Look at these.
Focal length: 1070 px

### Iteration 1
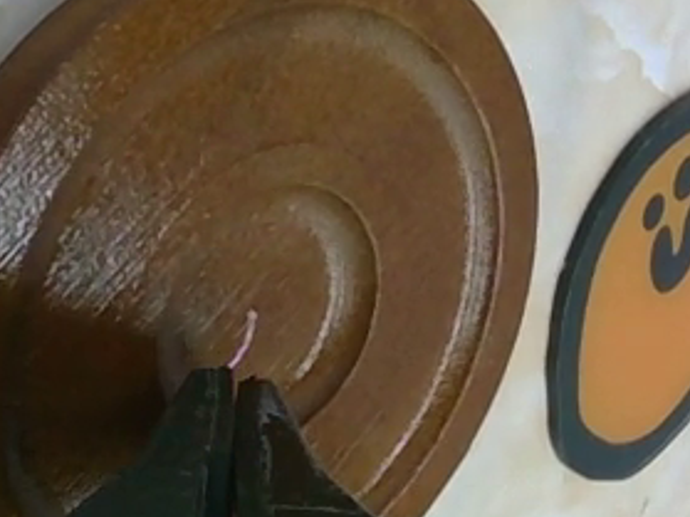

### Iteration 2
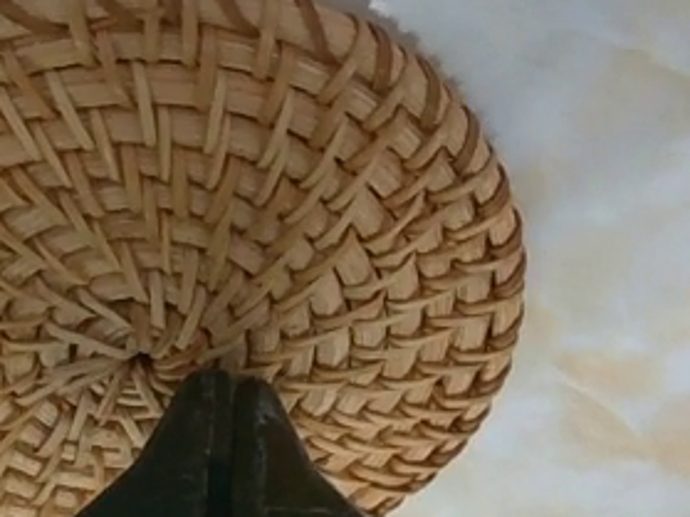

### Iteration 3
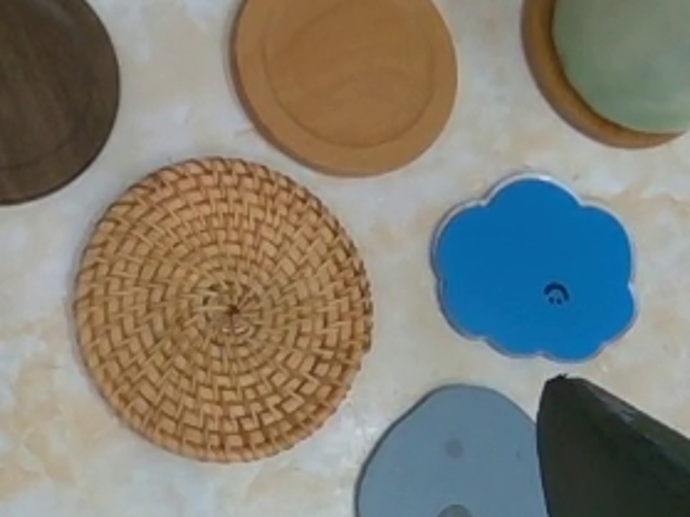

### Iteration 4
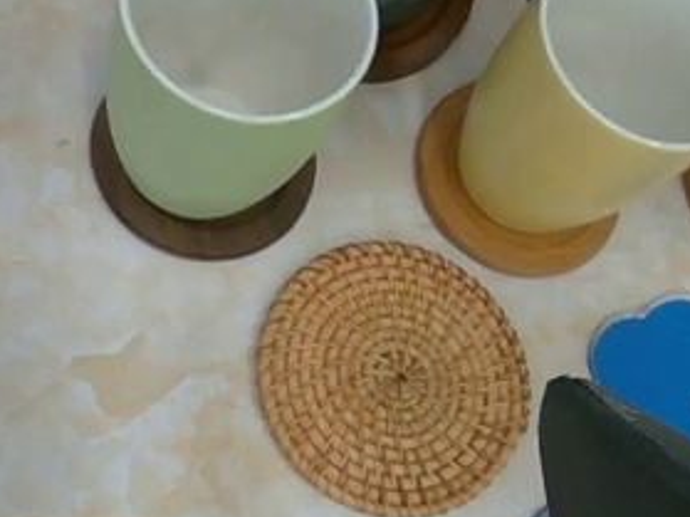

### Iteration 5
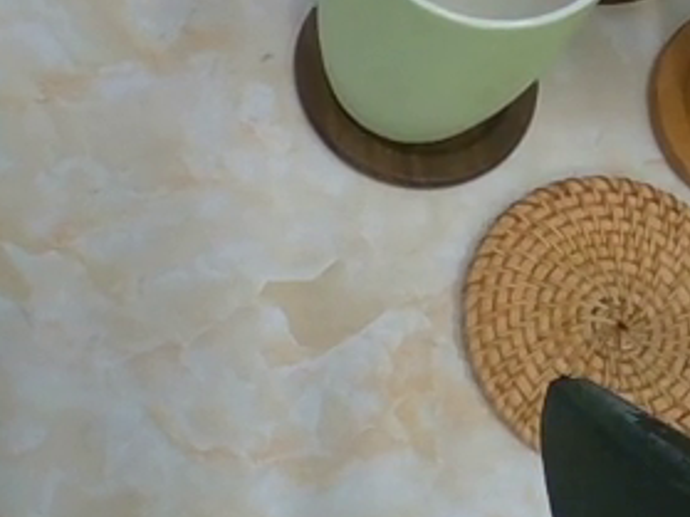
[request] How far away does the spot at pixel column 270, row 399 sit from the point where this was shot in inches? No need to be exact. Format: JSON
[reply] {"answer_in": 14}
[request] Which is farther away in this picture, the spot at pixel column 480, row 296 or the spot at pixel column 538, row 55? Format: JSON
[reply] {"answer": "spot at pixel column 480, row 296"}
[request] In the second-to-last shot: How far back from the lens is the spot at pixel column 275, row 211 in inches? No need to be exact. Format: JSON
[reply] {"answer_in": 17}
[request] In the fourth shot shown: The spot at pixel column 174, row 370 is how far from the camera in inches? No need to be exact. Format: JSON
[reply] {"answer_in": 15}
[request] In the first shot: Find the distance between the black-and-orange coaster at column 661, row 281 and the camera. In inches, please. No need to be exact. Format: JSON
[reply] {"answer_in": 10}
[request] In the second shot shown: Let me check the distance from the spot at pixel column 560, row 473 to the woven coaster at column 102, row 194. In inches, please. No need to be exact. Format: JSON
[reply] {"answer_in": 4}
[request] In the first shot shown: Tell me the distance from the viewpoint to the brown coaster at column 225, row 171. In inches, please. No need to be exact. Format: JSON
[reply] {"answer_in": 5}
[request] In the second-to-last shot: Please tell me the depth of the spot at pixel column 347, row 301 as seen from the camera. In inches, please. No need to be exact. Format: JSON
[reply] {"answer_in": 16}
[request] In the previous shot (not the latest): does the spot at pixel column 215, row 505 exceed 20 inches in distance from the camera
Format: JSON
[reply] {"answer": false}
